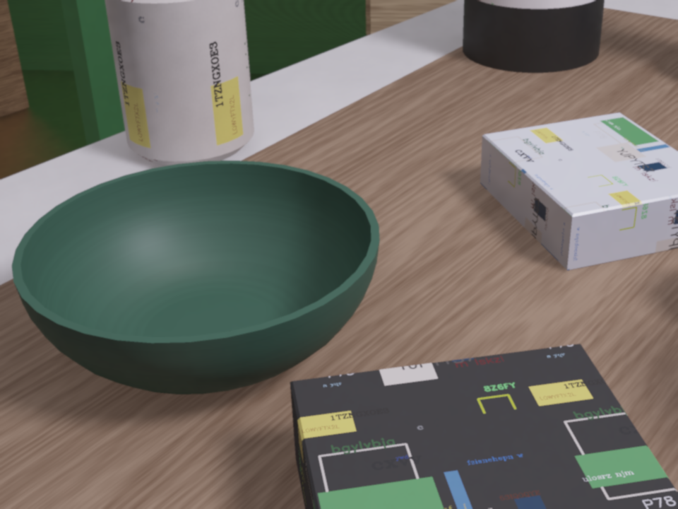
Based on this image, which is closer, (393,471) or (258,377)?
(393,471)

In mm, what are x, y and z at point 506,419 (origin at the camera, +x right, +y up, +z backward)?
(47, -46, -275)

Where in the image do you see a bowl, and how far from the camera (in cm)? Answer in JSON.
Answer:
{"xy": [198, 273], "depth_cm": 39.9}

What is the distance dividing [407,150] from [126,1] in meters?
0.159

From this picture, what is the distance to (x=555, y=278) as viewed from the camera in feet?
1.306

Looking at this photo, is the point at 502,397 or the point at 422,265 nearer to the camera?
the point at 502,397

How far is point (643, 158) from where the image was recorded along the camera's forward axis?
43.2 cm

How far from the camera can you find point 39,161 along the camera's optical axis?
277.9cm

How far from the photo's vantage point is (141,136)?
0.496 metres

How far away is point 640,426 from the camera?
0.319 m

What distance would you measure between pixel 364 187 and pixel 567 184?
10.5cm

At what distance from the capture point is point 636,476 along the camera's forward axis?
254 mm

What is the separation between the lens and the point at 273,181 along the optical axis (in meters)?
0.399

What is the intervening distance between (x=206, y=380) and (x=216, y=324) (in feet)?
0.216

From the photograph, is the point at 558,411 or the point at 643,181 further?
the point at 643,181

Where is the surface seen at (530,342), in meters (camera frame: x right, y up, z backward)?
(0.071, -0.032, -0.361)

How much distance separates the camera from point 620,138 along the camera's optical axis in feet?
1.480
